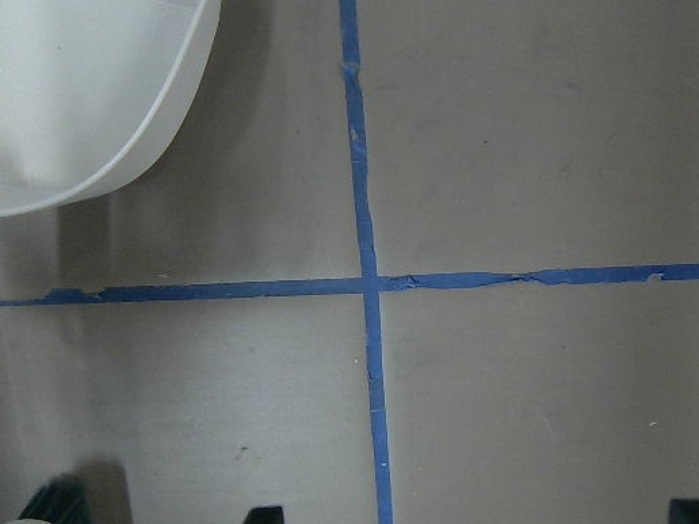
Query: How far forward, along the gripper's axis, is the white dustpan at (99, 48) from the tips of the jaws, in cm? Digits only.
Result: 24.2
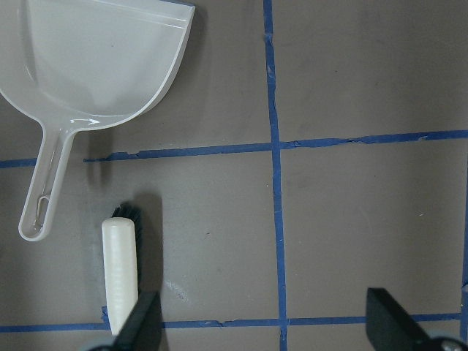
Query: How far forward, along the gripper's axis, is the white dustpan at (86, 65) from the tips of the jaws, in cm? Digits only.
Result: 28.3
